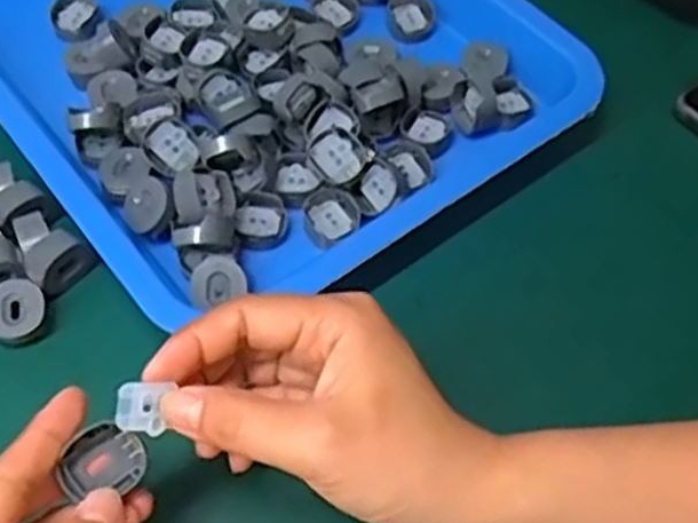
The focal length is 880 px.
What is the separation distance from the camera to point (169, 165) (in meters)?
0.426

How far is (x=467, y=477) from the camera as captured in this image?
28.8 centimetres

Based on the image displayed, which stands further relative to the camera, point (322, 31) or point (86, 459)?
point (322, 31)

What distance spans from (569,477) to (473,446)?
3.4 centimetres

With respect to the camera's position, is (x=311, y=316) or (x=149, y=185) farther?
(x=149, y=185)

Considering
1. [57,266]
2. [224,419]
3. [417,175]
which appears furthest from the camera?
[417,175]

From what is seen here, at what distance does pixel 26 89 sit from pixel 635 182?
32.9 cm

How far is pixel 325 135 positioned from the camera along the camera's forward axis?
0.419 m

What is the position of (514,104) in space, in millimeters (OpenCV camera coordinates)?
(87, -83, 461)

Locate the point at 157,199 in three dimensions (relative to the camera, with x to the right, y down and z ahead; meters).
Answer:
(-0.090, -0.029, 0.412)

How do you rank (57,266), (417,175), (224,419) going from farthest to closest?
(417,175) > (57,266) > (224,419)

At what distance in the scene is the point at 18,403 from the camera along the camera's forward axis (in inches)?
15.08

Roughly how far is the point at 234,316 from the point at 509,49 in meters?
0.254

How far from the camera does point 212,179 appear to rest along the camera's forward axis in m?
0.403

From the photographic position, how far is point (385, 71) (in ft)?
1.474

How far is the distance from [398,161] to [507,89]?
0.076 metres

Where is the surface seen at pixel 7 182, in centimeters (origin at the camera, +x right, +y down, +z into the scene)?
(-16.0, -3.7, 41.0)

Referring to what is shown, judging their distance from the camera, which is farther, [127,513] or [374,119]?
[374,119]

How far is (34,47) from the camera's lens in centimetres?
49.5

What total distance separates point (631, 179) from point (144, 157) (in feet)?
0.824

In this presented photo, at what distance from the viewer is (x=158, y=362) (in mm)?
296

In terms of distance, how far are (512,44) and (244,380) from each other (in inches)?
9.91

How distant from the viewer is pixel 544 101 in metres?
0.460
